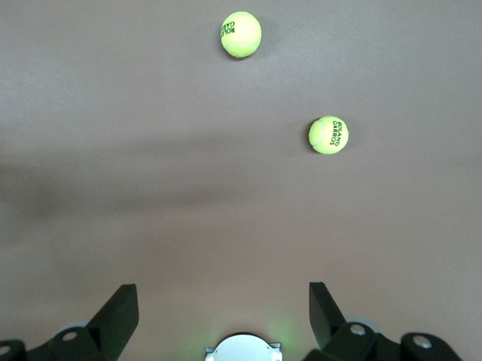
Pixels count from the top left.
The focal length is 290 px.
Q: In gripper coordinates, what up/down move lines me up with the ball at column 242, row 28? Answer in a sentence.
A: It's 10.4 inches up.
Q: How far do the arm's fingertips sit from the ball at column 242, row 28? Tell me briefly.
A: Close to 16.5 inches.
